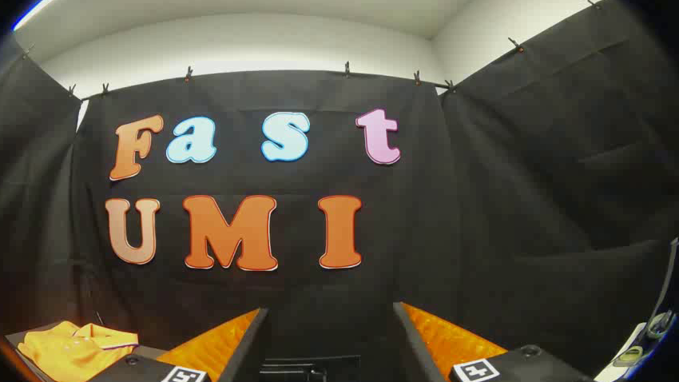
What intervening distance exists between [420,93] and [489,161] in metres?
0.55

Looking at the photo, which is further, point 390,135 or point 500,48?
point 500,48

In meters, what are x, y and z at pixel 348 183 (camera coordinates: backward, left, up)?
(-1.026, -0.036, 0.035)

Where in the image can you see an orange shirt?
(75, 350)

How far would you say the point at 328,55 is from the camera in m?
1.92

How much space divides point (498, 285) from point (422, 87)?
1186mm

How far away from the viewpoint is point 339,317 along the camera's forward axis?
0.89m

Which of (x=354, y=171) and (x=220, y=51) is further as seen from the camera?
(x=220, y=51)

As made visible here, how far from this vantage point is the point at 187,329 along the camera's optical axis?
80.5 centimetres

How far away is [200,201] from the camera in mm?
922

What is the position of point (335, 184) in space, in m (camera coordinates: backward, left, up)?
(-1.015, 0.017, 0.031)

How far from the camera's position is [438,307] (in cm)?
95.0

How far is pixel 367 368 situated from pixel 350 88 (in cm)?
146.6

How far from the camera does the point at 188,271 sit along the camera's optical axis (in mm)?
854

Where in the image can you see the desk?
(19, 337)

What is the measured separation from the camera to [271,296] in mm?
870

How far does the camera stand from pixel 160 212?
2.933ft

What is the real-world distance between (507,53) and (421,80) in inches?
22.50

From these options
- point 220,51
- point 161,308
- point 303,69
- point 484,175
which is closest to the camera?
point 161,308
